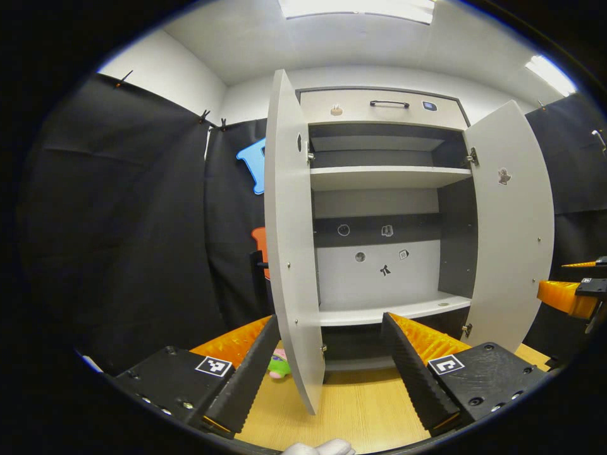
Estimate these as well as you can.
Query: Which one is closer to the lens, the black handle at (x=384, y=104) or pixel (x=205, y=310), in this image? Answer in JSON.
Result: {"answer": "black handle at (x=384, y=104)"}
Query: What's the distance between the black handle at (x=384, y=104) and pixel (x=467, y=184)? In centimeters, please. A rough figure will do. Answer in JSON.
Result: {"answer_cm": 36}
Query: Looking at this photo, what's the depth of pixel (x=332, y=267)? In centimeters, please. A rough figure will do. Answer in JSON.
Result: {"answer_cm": 70}
